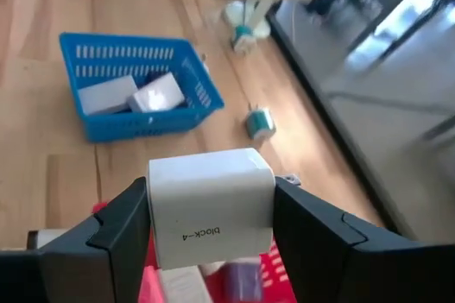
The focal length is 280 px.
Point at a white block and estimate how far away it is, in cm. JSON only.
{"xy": [210, 202], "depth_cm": 9.7}
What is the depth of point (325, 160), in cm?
41.2
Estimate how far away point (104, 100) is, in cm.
29.1
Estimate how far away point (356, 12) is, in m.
3.02
